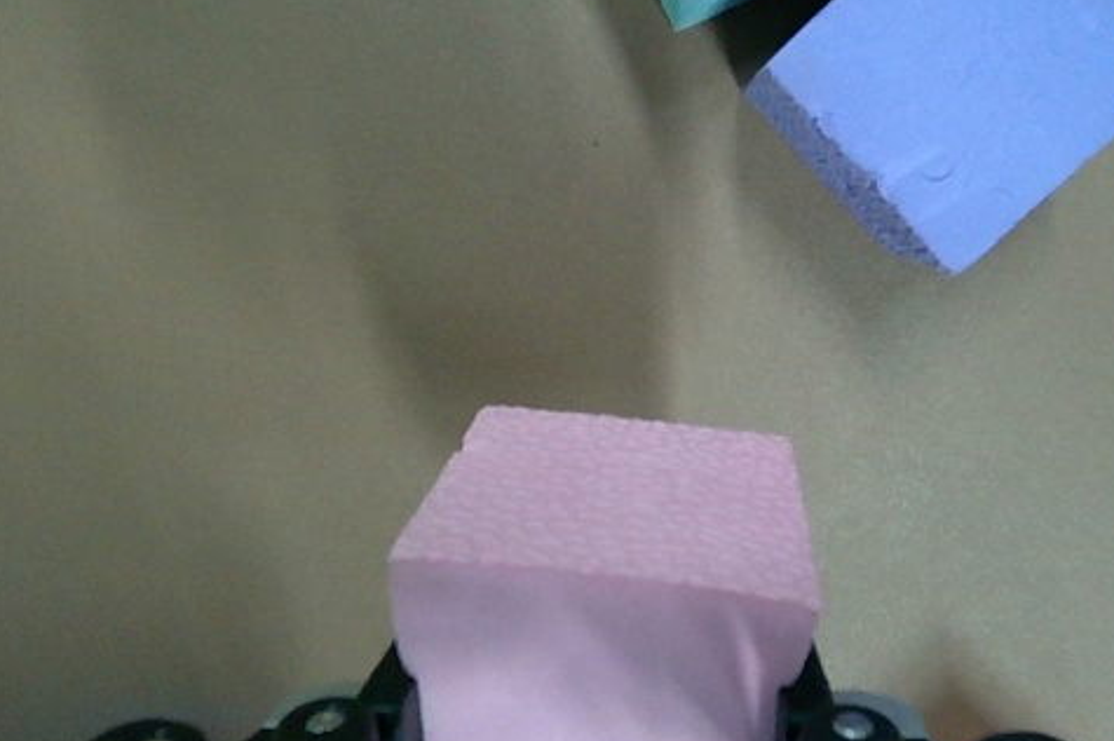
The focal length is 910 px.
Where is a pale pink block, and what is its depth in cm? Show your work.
Pixel: (606, 578)
Edge pixels: (397, 644), (810, 644)
Apparent span = 810 - 397 = 413 px
True span ≈ 5.7 cm
Depth = focal length · true span / apparent span = 910 · 5.7 / 413 = 12.6 cm
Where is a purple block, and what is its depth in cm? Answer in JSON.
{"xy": [976, 66], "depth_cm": 17.8}
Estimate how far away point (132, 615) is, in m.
0.26
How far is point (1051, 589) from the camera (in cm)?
26.1
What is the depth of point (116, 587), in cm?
26.2
